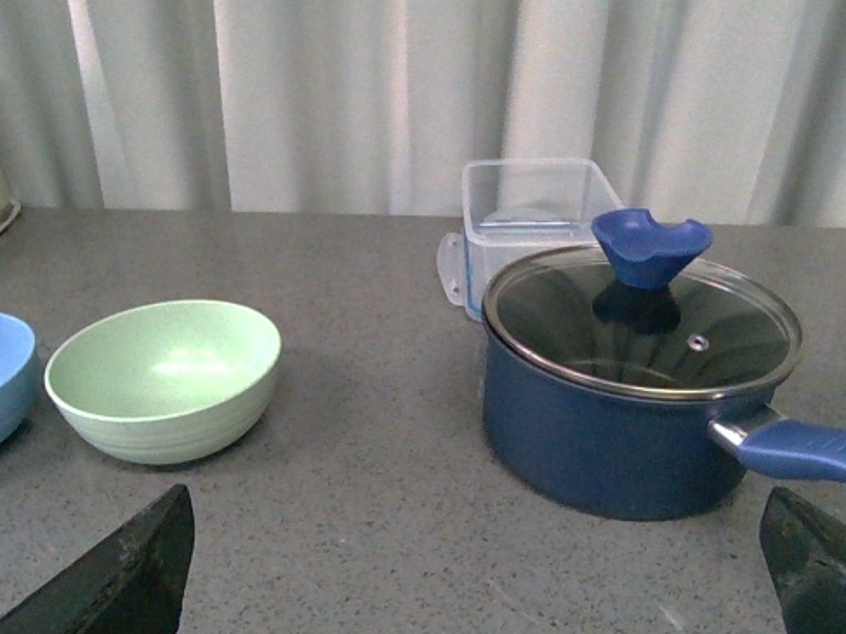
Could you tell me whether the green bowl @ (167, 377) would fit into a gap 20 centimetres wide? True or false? true
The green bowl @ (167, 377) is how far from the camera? 46.3 centimetres
